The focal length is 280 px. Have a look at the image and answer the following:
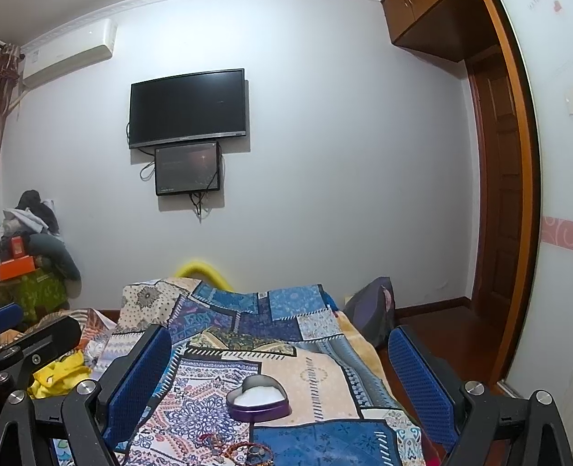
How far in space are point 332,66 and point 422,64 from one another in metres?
0.746

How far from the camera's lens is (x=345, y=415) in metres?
0.364

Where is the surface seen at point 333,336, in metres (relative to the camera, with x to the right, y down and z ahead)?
(0.142, 0.308, 0.800)

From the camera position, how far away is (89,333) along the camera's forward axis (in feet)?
3.121

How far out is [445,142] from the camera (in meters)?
1.780

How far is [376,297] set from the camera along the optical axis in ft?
5.189

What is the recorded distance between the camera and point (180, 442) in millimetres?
292

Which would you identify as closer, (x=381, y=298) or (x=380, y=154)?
(x=381, y=298)

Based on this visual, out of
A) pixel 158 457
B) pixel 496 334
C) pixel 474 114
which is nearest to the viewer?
pixel 158 457

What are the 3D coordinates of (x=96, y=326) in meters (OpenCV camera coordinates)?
(-0.834, 0.398, 0.980)

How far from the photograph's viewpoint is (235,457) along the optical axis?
11.23 inches

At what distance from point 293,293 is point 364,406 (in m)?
0.653

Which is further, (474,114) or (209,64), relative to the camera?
(474,114)

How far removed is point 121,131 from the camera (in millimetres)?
1508

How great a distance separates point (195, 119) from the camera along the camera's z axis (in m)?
1.494

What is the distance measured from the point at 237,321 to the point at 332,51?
5.725 feet

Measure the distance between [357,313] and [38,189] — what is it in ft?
7.838

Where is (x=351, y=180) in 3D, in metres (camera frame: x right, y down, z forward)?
(0.412, -0.334, 1.730)

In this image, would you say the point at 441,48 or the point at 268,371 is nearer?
the point at 268,371

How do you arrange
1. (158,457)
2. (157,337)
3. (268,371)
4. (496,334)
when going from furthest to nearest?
(496,334) > (268,371) > (158,457) > (157,337)

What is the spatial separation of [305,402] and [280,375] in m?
0.102

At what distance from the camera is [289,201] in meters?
1.698

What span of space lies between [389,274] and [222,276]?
1126 mm
